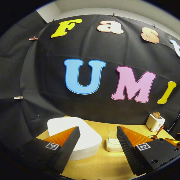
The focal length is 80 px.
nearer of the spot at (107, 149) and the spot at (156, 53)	the spot at (107, 149)
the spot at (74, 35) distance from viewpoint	53.6 cm
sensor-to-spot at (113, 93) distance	61.1 cm
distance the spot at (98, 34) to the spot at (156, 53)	51.3 cm
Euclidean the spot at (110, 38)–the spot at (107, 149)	87.8 cm
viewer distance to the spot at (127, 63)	51.7 cm
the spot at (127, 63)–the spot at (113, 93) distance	29.0 cm
